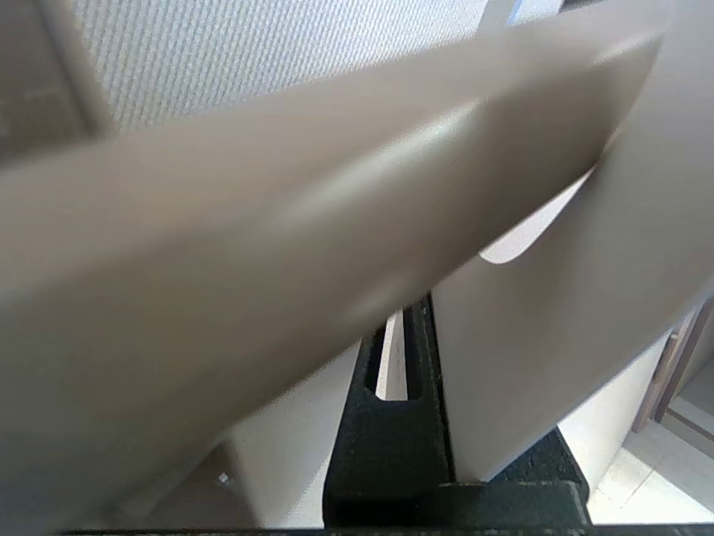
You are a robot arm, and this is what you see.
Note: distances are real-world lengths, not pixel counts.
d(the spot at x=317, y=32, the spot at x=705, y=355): 122.5 cm
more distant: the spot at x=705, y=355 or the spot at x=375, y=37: the spot at x=705, y=355
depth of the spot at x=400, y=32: 17.5 cm
